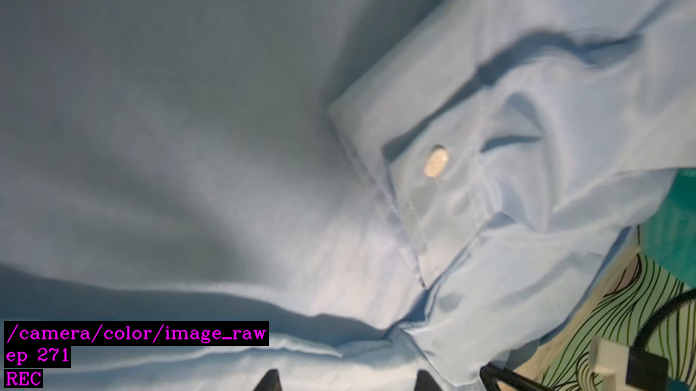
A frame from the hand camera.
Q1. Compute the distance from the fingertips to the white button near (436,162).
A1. approx. 8.5 cm

